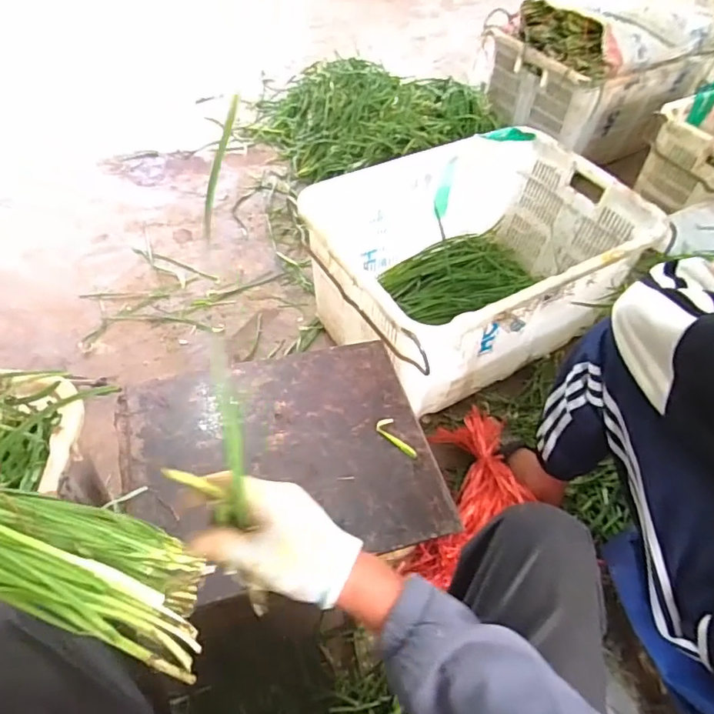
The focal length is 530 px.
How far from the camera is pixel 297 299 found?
139.2 centimetres

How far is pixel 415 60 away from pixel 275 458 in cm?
218.6

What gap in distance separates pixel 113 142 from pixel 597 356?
1.917 metres

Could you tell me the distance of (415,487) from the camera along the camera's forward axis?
802 millimetres

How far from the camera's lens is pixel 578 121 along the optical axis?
4.994ft

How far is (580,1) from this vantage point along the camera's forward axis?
164.6 centimetres

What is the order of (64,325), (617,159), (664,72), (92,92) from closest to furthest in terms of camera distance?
(64,325), (664,72), (617,159), (92,92)

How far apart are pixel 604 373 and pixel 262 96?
1905 millimetres

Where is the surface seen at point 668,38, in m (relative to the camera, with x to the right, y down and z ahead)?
(0.876, -0.895, 1.477)

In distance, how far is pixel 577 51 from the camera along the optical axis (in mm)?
1458

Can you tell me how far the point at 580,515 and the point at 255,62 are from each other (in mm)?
2261

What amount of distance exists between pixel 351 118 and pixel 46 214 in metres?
1.026

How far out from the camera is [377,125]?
64.68 inches

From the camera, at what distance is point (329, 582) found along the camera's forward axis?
40.0 cm

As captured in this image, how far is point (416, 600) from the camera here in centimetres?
40.4

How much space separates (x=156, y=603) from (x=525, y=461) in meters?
0.805

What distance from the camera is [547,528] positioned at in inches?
21.76

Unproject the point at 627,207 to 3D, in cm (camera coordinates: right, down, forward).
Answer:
(56.4, -31.2, 109.5)

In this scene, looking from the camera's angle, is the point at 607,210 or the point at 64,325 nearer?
the point at 607,210

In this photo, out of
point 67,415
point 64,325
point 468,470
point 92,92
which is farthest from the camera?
point 92,92

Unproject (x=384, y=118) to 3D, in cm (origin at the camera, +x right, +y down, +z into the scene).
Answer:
(8.6, -74.8, 164.8)

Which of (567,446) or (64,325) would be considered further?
(64,325)

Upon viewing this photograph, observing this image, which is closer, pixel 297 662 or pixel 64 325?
pixel 297 662
